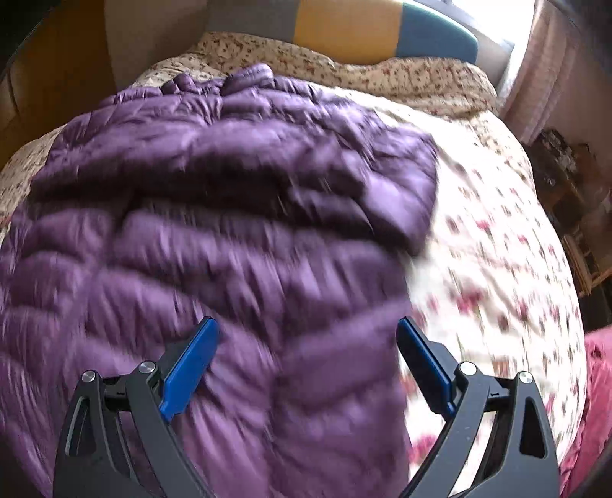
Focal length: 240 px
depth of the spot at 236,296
Roughly 12.2 centimeters
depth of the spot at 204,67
Roughly 56.8 centimeters
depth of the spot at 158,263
Roughly 12.2 centimeters
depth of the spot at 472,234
Roughly 19.6 centimeters
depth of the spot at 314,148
Roughly 15.4 centimeters
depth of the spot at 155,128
Roughly 15.5 centimeters
